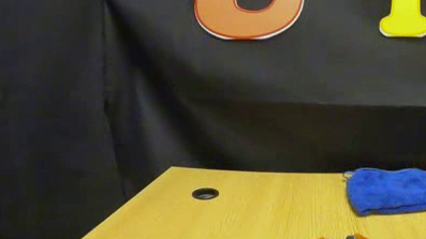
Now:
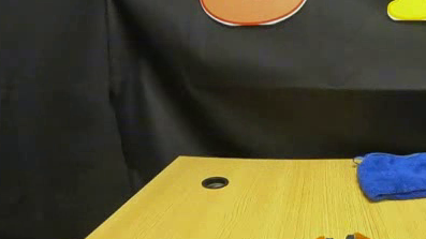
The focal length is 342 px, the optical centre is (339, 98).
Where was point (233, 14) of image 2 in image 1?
[227, 27]
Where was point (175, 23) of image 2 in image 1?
[170, 34]
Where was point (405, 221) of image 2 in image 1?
[392, 235]
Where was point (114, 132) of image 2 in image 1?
[108, 140]
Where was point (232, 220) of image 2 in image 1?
[222, 230]
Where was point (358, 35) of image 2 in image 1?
[350, 51]
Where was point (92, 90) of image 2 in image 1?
[88, 98]
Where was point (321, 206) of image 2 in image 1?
[309, 219]
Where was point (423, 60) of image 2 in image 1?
[414, 76]
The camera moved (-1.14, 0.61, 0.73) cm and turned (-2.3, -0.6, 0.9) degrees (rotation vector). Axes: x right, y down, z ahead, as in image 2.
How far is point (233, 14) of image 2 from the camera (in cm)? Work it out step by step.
Match in image 1: (227, 27)
Lens distortion: too large to triangulate
Depth ≈ 70.4 cm
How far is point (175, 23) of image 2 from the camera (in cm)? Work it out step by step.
Match in image 1: (170, 34)
Lens distortion: too large to triangulate
Depth ≈ 70.1 cm
